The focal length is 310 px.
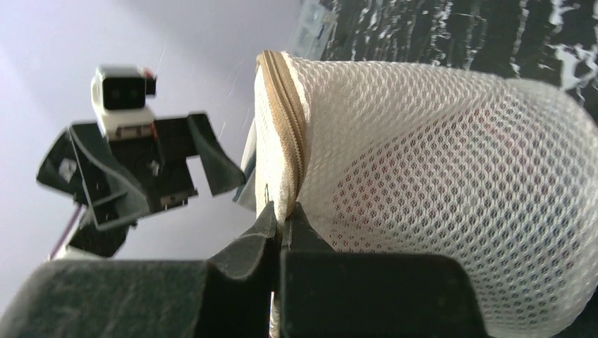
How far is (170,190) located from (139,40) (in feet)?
1.96

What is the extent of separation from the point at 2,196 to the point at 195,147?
0.65 metres

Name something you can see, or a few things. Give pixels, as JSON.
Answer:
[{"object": "mesh", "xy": [437, 176]}]

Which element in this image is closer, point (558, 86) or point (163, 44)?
point (558, 86)

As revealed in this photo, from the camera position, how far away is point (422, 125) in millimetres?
148

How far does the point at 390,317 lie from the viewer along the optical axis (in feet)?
0.10

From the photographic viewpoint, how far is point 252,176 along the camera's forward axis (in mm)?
481

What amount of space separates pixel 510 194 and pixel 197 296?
0.496 ft

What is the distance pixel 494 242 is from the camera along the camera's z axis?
14.1cm

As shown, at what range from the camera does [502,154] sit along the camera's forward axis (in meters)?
0.14

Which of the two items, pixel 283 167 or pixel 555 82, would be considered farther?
pixel 555 82

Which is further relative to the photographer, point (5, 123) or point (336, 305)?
point (5, 123)

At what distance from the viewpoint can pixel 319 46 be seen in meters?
0.62

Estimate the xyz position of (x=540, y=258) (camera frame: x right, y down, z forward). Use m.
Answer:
(0.113, 0.040, 0.141)

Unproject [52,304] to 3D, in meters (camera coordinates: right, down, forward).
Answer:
(-0.025, 0.013, 0.030)

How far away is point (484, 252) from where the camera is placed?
0.14 m

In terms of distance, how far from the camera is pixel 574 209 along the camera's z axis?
0.14m

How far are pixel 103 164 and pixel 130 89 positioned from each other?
0.10 m
